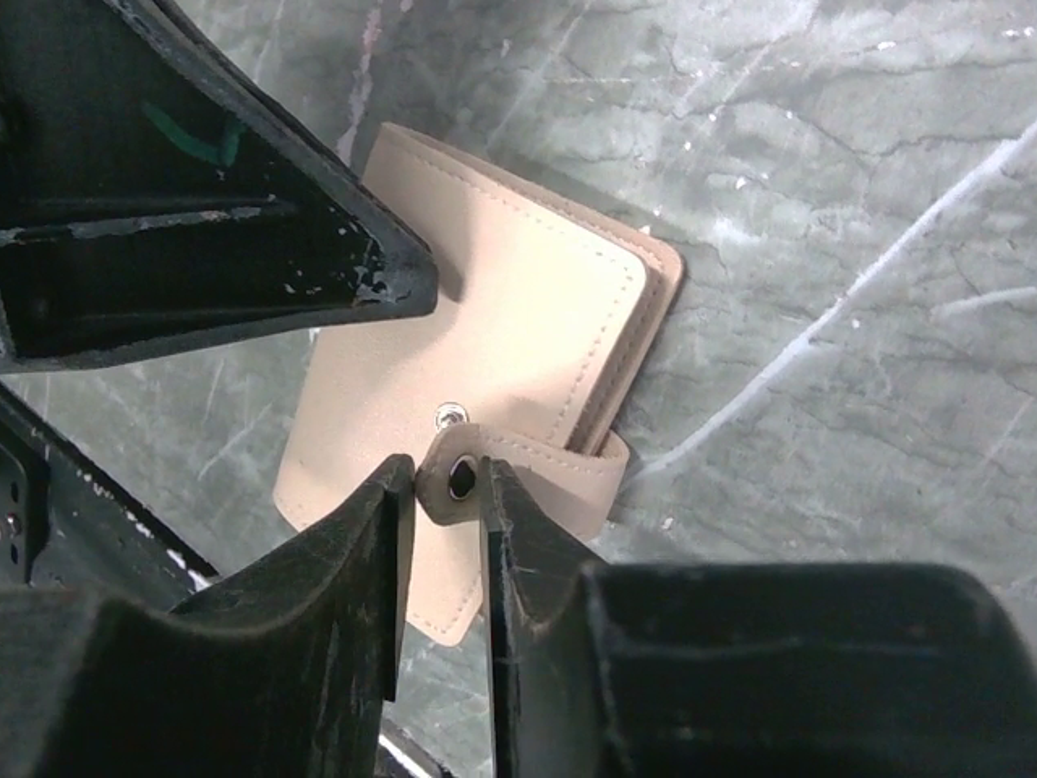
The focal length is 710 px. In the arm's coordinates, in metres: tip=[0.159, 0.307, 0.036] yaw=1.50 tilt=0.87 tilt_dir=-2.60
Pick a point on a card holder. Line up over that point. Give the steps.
Card holder: at (488, 380)
Where the gripper would land: (447, 473)
Gap right in the picture ≈ 0.004 m
Gap up in the picture ≈ 0.019 m
Picture right, in the arm's axes = (cos(yaw), sin(yaw)) = (cos(1.50), sin(1.50)) = (0.071, 0.997)
Picture up, in the arm's axes = (-sin(yaw), cos(yaw)) = (-0.997, 0.071)
Move = gap right × picture right + gap up × picture up = 0.004 × (0.071, 0.997) + 0.019 × (-0.997, 0.071) = (-0.019, 0.005) m
Goal = tip + move = (0.159, 0.307) + (-0.019, 0.005) = (0.140, 0.312) m
Length of the move = √((-0.019)² + 0.005²) = 0.01965 m
Lined up already (within 0.02 m)? 0.01965 < 0.02, so yes
